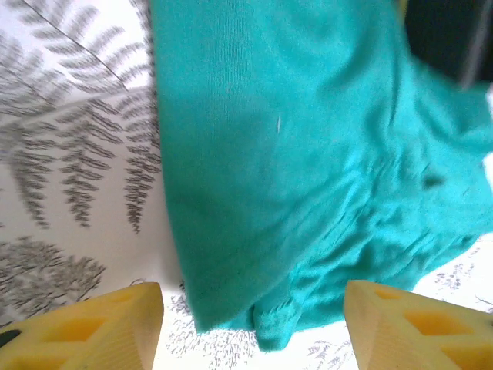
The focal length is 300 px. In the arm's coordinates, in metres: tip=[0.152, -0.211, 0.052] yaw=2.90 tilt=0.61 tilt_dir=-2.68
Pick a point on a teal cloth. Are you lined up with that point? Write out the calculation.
Teal cloth: at (322, 156)
Spot straight below the gripper: (214, 263)
Gap right in the image ~ 0.055 m
Gap up in the image ~ 0.044 m
Image right, in the arm's axes = (cos(yaw), sin(yaw)) = (cos(2.90), sin(2.90)) = (-0.971, 0.239)
Image up, in the arm's axes = (-sin(yaw), cos(yaw)) = (-0.239, -0.971)
Move = gap right * image right + gap up * image up = 0.055 * (-0.971, 0.239) + 0.044 * (-0.239, -0.971) = (-0.064, -0.030) m
New position = tip + move = (0.152, -0.211) + (-0.064, -0.030) = (0.088, -0.241) m
Distance to move = sqrt((-0.064)**2 + (-0.030)**2) = 0.071 m
Lined up (within 0.02 m)? 0.071 >= 0.02, so no
